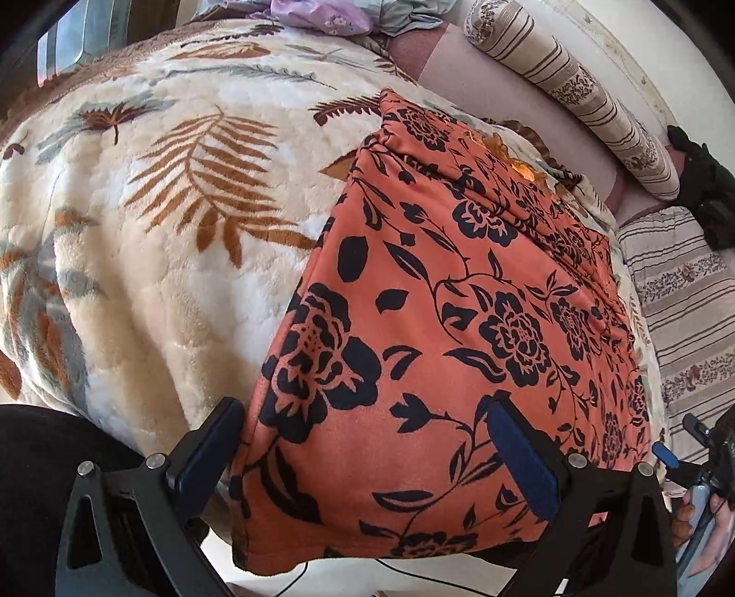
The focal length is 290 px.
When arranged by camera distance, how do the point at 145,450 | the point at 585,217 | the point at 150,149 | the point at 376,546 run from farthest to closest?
the point at 585,217
the point at 150,149
the point at 376,546
the point at 145,450

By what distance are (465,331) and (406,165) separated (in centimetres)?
13.6

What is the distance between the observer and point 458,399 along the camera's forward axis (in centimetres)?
13.8

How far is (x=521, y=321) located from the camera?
7.54 inches

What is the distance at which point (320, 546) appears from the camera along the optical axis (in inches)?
3.90

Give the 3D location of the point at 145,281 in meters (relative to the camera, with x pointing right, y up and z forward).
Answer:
(-0.099, 0.009, 0.100)

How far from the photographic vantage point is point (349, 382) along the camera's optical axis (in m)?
0.122

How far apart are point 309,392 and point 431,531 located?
0.348 ft

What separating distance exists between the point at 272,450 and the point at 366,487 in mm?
46

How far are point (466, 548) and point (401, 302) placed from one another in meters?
0.170

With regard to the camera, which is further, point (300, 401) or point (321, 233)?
point (321, 233)

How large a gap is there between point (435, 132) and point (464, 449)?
30.6 cm

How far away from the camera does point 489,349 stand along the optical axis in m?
0.163

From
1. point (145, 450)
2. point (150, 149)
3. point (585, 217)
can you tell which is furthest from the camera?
point (585, 217)

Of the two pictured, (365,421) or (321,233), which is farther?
(321,233)

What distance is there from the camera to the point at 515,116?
514mm

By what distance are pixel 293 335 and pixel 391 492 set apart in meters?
0.086

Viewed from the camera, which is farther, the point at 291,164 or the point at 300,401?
the point at 291,164

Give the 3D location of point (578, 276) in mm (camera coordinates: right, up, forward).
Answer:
(281, 35, 306)

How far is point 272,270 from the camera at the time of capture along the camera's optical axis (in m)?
0.137

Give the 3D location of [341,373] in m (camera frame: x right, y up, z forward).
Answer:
(-0.012, -0.033, 0.123)

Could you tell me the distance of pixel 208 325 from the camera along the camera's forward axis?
0.351ft

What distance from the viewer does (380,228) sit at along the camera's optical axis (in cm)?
17.5
